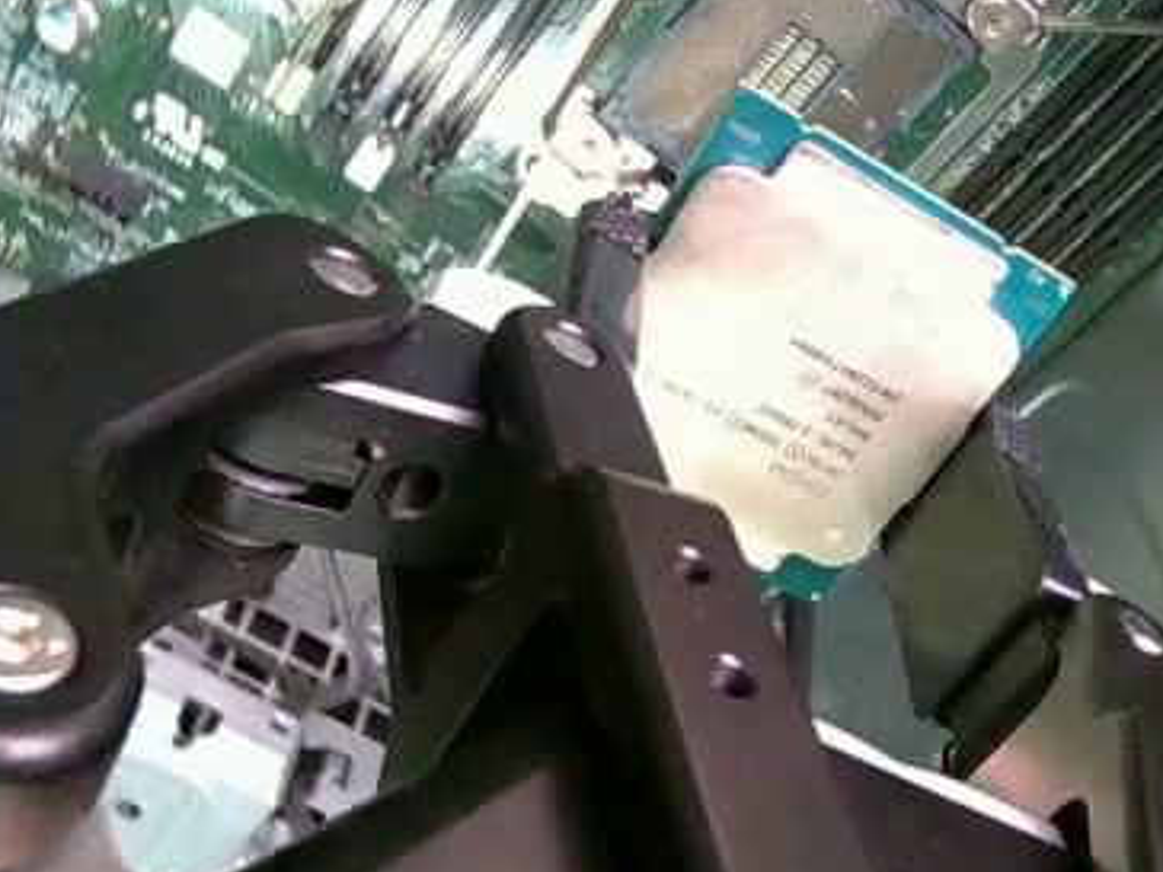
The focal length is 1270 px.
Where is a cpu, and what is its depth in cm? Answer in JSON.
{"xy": [851, 362], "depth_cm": 14.5}
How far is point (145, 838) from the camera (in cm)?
27.1
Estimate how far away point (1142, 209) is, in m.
0.267
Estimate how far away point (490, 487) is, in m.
0.113
